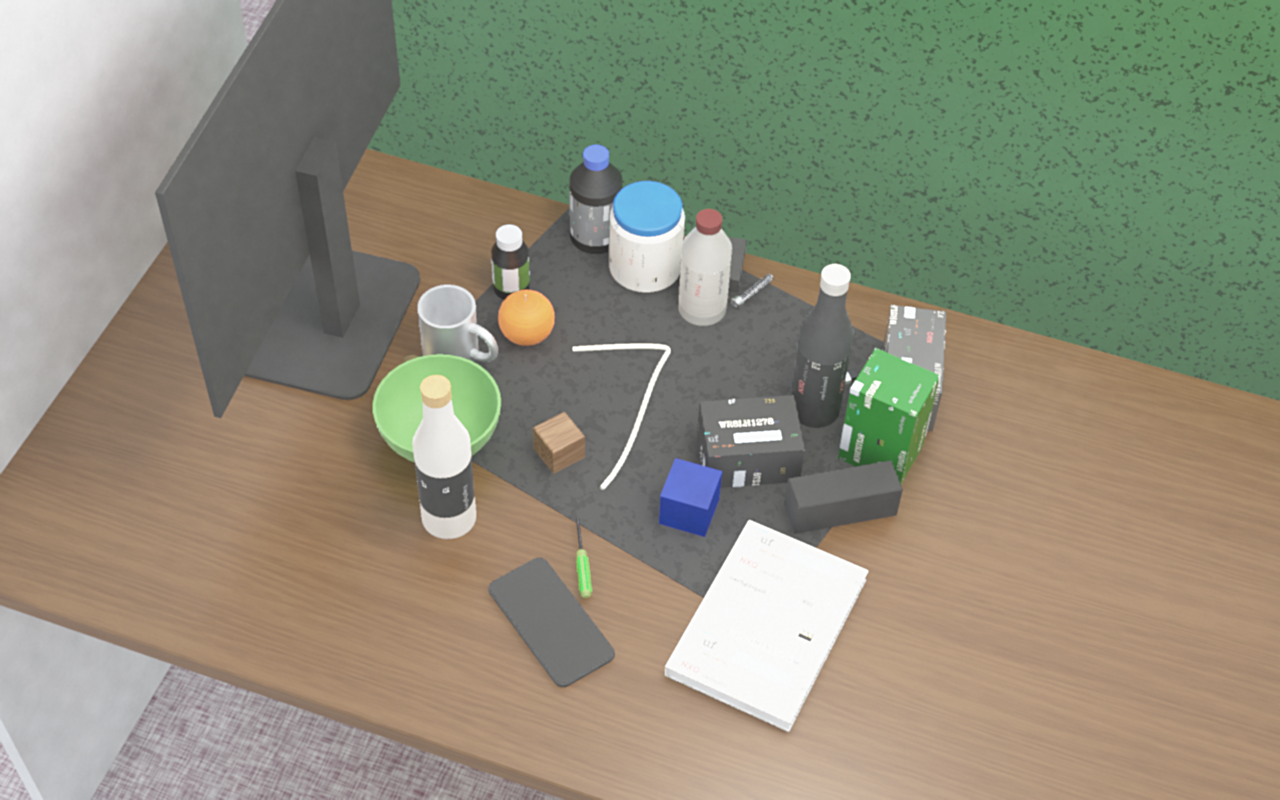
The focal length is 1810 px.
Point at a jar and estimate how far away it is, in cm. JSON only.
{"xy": [646, 236], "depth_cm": 214.3}
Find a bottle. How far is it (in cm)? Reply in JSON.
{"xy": [593, 200], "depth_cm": 218.5}
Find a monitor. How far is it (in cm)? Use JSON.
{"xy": [288, 207], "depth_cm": 195.6}
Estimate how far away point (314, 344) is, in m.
2.148
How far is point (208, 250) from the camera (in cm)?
177.3
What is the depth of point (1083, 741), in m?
1.858
